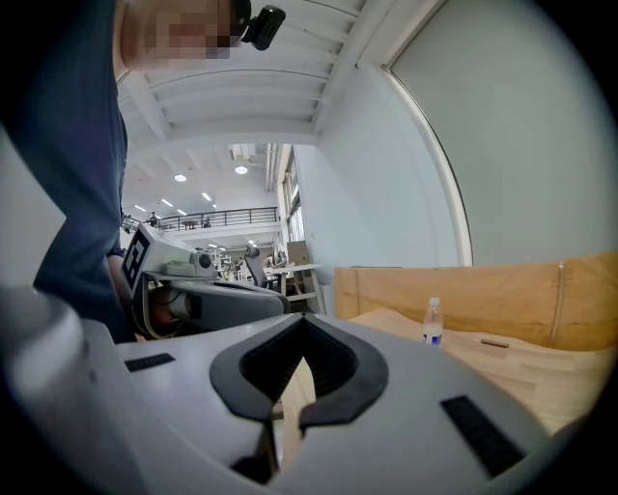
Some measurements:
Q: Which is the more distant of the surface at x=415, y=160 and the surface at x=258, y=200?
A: It's the surface at x=258, y=200.
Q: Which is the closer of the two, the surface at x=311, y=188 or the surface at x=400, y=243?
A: That's the surface at x=400, y=243.
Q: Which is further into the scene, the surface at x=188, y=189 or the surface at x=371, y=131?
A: It's the surface at x=188, y=189.
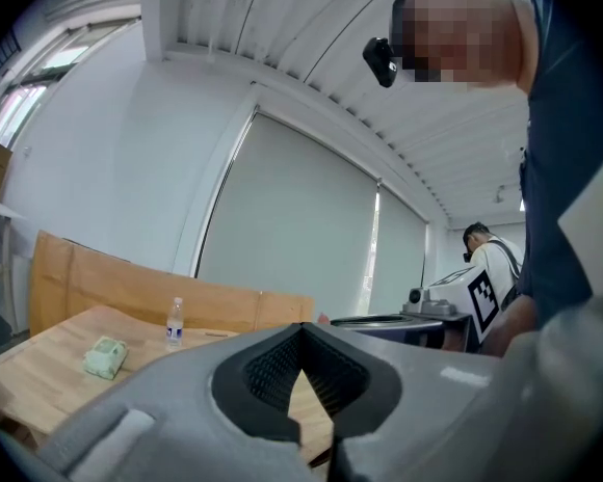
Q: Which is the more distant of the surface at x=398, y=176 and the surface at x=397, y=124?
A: It's the surface at x=398, y=176.
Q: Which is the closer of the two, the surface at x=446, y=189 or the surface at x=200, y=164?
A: That's the surface at x=200, y=164.
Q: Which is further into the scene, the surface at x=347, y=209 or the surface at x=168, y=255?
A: It's the surface at x=347, y=209.
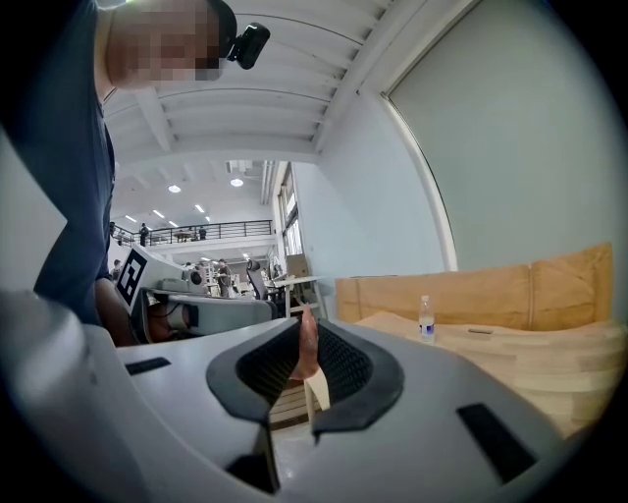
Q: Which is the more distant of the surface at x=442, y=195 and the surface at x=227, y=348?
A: It's the surface at x=442, y=195.
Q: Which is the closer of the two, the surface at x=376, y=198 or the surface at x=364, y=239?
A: That's the surface at x=376, y=198.
